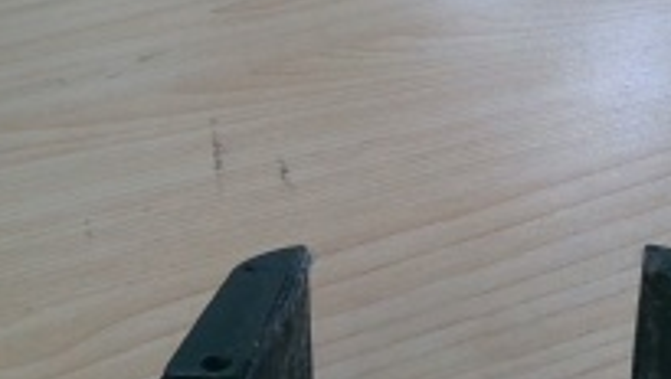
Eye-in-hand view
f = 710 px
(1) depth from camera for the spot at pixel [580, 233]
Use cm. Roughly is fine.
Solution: 20 centimeters
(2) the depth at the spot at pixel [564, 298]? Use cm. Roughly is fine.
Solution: 18 centimeters
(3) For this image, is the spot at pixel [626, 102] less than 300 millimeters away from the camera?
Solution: Yep
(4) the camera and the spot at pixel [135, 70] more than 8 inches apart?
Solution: Yep
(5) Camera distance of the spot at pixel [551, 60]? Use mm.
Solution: 266 millimeters
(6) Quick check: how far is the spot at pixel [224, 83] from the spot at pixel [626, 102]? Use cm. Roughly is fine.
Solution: 15 centimeters
